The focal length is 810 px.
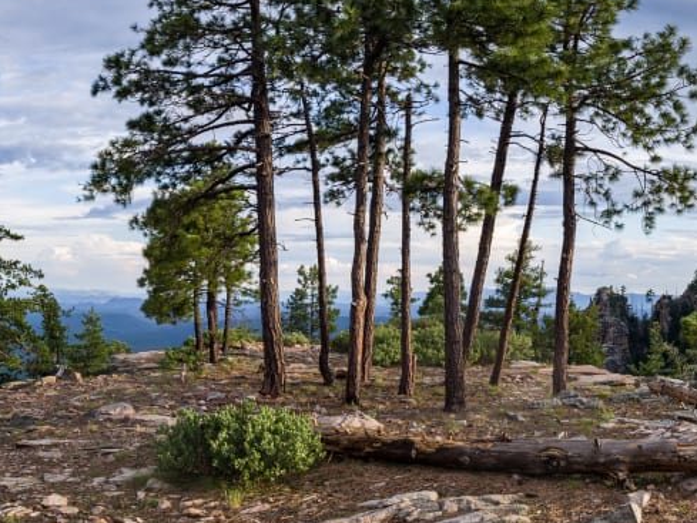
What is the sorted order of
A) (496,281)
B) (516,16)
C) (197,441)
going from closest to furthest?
(197,441)
(516,16)
(496,281)

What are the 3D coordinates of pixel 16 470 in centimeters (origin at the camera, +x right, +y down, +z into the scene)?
(-543, 343, 1272)

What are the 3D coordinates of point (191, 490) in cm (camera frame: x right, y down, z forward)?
(-220, 320, 1114)

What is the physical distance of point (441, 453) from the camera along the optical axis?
11.5 meters

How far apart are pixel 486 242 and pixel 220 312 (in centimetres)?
2221

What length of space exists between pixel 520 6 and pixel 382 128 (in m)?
4.34

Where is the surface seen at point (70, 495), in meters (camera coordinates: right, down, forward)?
(-3.96, 3.33, 11.15)

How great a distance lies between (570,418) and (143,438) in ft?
29.4

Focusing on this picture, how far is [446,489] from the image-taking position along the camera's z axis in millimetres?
10487

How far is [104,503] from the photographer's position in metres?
10.7

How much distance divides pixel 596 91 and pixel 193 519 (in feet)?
54.2

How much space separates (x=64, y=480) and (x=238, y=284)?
73.7ft

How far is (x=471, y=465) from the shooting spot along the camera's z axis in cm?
1125

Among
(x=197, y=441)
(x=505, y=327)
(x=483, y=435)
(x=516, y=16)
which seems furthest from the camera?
(x=505, y=327)

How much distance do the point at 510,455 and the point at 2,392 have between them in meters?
18.5

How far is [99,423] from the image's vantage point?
55.5ft

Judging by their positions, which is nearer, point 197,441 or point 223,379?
point 197,441

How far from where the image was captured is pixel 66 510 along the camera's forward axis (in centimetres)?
1021

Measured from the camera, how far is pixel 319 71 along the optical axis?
18775mm

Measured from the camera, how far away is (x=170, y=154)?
65.0ft

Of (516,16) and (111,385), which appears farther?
(111,385)

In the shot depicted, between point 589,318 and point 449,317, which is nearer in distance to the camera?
point 449,317

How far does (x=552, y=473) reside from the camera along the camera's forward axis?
10831 millimetres
